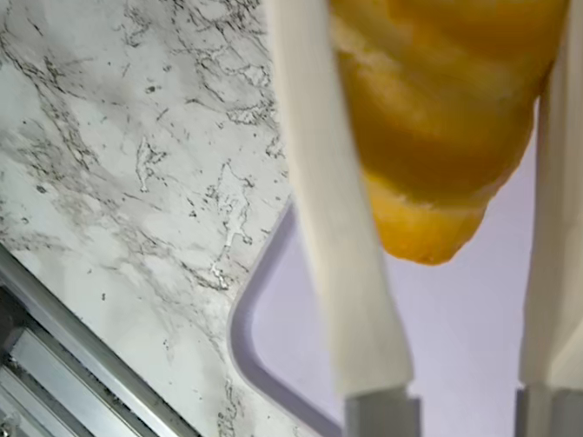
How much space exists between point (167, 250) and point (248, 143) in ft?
0.266

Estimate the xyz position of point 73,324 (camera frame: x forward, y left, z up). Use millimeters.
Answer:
(428, 129, -66)

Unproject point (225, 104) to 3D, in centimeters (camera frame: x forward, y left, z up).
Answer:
(38.3, 3.3, 6.2)

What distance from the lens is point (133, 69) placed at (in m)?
0.410

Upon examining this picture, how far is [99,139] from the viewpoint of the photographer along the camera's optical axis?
420mm

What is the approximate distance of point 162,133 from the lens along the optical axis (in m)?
0.401

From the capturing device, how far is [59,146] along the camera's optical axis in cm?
43.2

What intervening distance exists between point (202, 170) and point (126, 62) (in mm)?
79

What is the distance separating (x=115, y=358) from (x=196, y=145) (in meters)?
0.138

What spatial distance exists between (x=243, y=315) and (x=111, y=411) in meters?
0.113

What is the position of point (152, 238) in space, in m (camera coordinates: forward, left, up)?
(0.403, 0.078, -0.013)

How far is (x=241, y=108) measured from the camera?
378 mm

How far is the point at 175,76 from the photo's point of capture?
398mm

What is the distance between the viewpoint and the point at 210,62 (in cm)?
38.7

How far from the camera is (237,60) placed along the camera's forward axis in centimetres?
38.0

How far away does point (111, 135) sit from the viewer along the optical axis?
416mm

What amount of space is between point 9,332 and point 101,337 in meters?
0.057
